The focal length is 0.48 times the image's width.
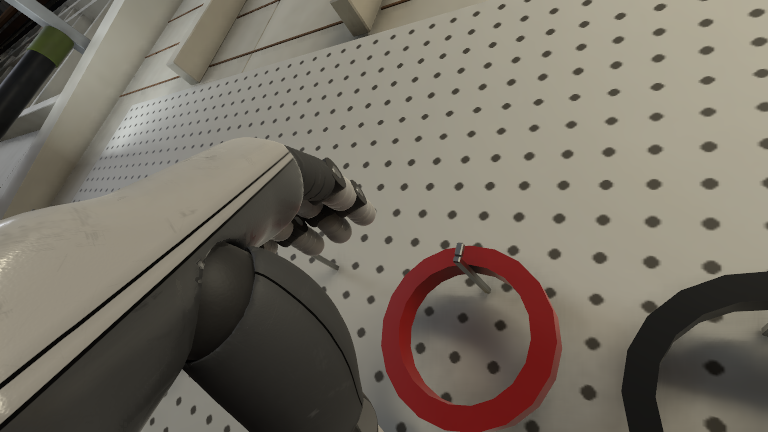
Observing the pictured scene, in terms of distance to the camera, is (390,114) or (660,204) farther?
(390,114)

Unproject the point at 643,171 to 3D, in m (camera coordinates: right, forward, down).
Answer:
(0.243, 0.356, -0.042)

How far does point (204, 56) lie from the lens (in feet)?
3.658

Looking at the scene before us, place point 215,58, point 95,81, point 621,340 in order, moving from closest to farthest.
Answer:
point 621,340 < point 215,58 < point 95,81

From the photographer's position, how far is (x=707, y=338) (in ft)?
0.920

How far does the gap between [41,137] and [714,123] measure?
1829 mm

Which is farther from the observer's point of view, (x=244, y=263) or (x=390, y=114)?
(x=390, y=114)

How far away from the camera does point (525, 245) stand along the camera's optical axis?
381 mm

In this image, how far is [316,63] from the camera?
2.504 feet

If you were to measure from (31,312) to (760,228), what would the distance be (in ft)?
1.373

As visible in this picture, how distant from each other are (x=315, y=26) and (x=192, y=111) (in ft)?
1.269

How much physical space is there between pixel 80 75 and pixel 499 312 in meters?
1.709

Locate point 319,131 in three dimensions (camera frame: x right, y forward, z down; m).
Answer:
(-0.111, 0.652, -0.145)

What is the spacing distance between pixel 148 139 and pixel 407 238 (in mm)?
933

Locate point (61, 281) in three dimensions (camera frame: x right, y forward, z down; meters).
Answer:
(-0.058, 0.068, 0.012)

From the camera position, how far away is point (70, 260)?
0.071 metres

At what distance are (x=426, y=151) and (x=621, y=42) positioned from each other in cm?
25.1

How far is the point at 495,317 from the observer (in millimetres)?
364

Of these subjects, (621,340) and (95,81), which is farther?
(95,81)

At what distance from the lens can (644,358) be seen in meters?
0.245

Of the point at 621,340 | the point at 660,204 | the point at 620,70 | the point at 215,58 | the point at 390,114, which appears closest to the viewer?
the point at 621,340

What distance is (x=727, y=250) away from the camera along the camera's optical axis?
0.977ft

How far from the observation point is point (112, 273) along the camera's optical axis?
0.075 m
